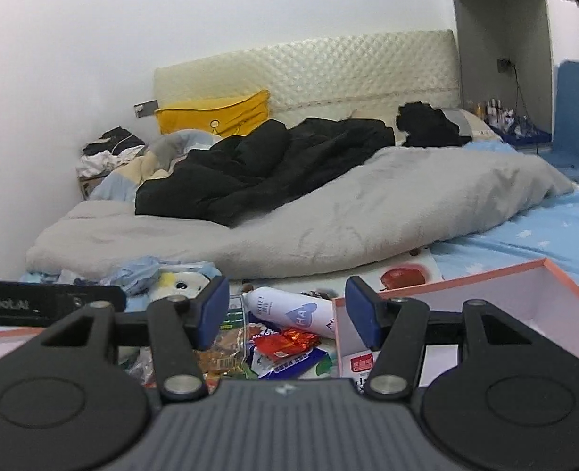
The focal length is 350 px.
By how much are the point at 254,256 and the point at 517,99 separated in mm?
2006

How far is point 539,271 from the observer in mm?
424

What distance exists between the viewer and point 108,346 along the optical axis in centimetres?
7.2

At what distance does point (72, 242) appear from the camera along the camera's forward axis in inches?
32.41

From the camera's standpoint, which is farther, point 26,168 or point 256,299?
point 26,168

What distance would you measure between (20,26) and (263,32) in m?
1.386

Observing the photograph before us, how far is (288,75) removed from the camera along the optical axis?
5.911 feet

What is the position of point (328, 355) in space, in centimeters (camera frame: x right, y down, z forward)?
(6.0, 18.3, 51.1)

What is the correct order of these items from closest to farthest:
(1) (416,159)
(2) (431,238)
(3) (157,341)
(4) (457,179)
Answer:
(3) (157,341), (2) (431,238), (4) (457,179), (1) (416,159)

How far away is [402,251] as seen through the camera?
2.226ft

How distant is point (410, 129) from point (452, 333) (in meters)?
1.483

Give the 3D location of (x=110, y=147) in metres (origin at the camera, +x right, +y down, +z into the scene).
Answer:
(-1.051, -0.491, 1.808)

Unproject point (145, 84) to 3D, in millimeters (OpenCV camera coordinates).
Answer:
(-909, -927, 1915)

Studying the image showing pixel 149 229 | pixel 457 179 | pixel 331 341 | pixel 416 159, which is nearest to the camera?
pixel 331 341

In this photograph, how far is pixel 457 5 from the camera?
5.116ft

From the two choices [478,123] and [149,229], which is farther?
[478,123]

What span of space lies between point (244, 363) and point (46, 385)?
47.5 centimetres

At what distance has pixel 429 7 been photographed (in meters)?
1.640

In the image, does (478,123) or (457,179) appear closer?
(457,179)

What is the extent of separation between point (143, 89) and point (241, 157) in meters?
1.451

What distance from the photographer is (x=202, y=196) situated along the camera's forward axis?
33.62 inches

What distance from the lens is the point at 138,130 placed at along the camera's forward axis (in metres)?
2.051

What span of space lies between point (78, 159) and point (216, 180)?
1.398 meters
